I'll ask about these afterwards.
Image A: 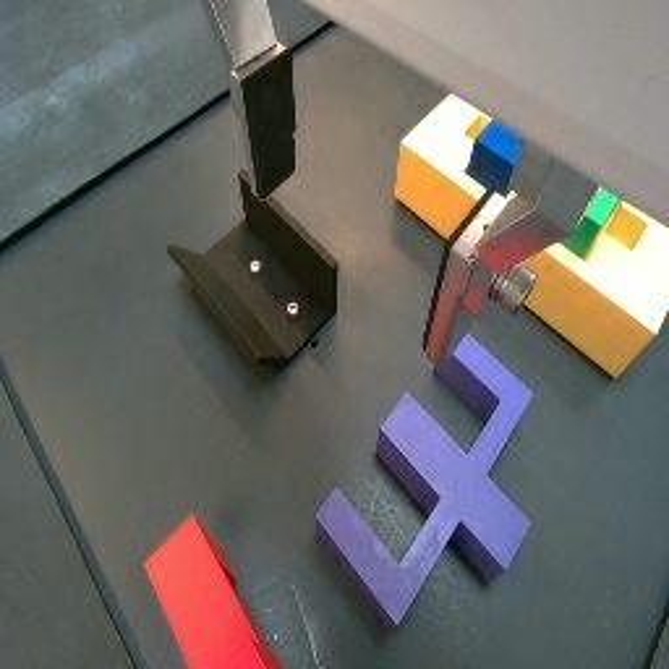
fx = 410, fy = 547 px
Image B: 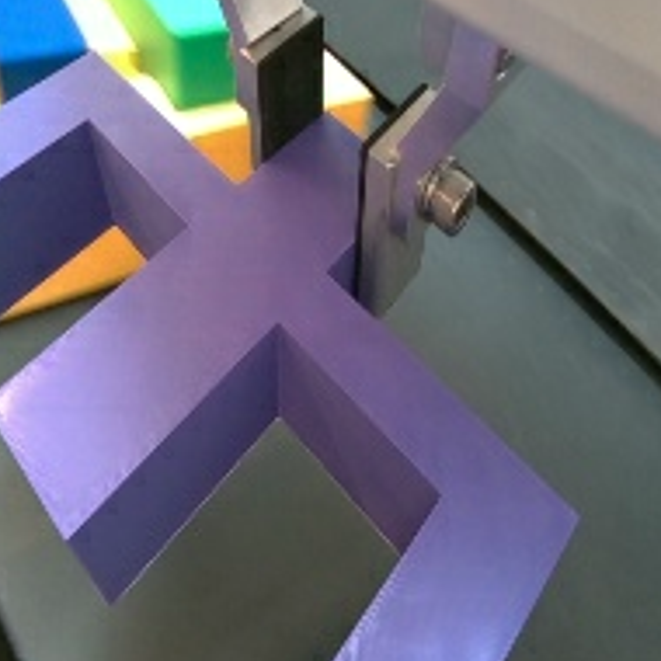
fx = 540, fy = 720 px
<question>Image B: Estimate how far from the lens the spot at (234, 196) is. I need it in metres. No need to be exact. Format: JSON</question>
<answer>{"value_m": 0.14}</answer>
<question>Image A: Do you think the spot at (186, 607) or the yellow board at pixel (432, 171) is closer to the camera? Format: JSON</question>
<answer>{"value": "spot at (186, 607)"}</answer>
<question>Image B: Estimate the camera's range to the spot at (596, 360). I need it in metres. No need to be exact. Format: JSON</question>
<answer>{"value_m": 0.27}</answer>
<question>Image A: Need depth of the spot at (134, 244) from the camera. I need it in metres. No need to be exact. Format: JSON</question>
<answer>{"value_m": 0.39}</answer>
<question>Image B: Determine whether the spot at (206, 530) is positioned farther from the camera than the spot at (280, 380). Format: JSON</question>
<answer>{"value": true}</answer>
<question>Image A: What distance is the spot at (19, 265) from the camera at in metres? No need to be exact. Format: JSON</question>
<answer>{"value_m": 0.38}</answer>
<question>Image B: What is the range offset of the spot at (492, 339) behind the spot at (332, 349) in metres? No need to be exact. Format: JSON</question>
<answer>{"value_m": 0.15}</answer>
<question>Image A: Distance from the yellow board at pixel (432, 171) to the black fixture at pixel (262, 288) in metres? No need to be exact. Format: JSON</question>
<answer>{"value_m": 0.17}</answer>
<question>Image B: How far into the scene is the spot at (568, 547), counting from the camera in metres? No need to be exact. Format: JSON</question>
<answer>{"value_m": 0.20}</answer>
